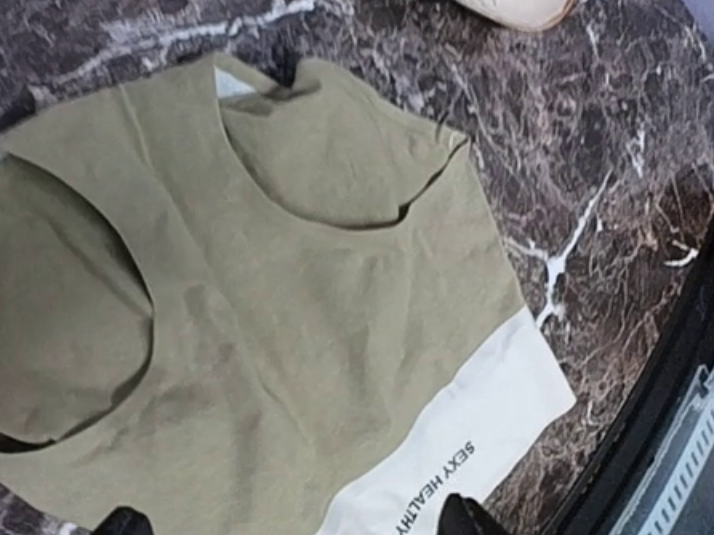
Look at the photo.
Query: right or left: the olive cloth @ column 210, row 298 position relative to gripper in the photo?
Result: Left.
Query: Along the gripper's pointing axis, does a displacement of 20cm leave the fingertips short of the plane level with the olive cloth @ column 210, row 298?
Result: No.
